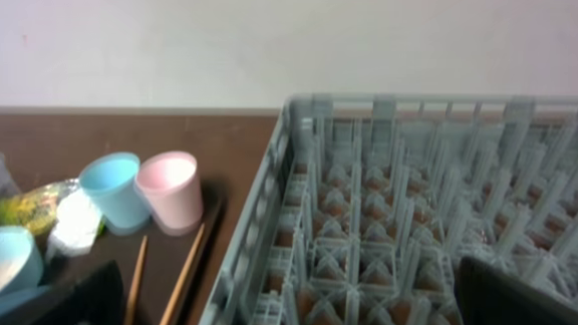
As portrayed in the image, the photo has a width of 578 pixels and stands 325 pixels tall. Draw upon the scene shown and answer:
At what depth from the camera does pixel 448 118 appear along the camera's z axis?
48.3 cm

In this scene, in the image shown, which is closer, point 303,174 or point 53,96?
point 303,174

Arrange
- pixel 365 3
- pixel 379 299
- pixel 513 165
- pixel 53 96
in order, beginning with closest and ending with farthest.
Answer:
pixel 379 299, pixel 513 165, pixel 365 3, pixel 53 96

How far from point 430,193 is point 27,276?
1.638ft

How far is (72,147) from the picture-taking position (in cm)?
63.2

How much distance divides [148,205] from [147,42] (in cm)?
36.5

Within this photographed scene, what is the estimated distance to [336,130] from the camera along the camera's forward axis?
52.5 cm

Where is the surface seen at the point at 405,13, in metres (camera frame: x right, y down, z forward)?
(0.193, -0.245, 0.534)

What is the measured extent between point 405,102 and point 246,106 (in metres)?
0.336

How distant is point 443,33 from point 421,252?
377 mm

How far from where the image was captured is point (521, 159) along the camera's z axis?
0.453 meters

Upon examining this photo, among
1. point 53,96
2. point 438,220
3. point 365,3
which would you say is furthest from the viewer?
point 53,96

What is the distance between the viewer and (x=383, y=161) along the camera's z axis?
49.7cm

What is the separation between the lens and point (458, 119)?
48.1 cm

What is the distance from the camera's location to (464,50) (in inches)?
21.72

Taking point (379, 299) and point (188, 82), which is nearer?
point (379, 299)

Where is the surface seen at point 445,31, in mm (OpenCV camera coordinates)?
(260, -218, 540)

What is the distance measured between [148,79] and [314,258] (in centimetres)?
53.9

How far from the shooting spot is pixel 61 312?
2.73 inches

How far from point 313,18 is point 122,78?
429 mm

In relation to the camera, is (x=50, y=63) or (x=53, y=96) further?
(x=53, y=96)

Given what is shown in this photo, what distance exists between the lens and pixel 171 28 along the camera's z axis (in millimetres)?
615

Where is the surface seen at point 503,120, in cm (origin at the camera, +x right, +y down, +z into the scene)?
(31.2, -6.1, 46.9)
